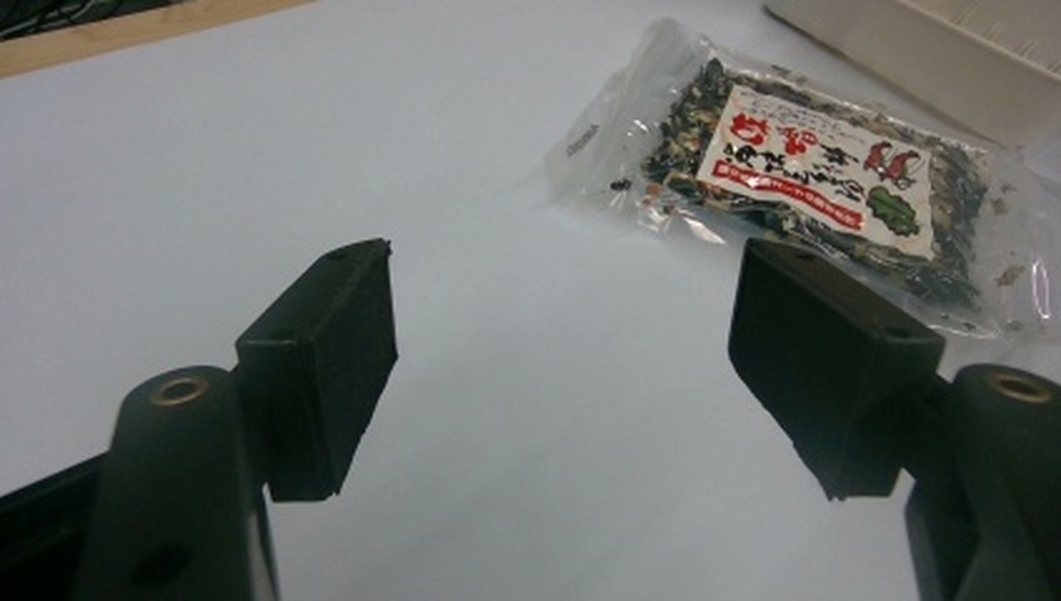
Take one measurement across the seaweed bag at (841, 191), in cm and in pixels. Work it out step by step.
Physical span ≈ 25.5 cm
Edges: (595, 100), (1050, 269)
Span in pixels = √((1050 - 595)² + (269 - 100)²) = 485 px
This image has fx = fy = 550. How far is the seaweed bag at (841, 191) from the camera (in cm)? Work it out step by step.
Distance = focal length × physical span / span in pixels = 550 × 25.5 / 485 = 28.9 cm
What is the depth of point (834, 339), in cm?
8.1
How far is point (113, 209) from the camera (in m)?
0.25
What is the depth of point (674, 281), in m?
0.26
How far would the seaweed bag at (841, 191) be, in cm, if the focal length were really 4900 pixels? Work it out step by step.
Distance = focal length × physical span / span in pixels = 4900 × 25.5 / 485 = 257.6 cm
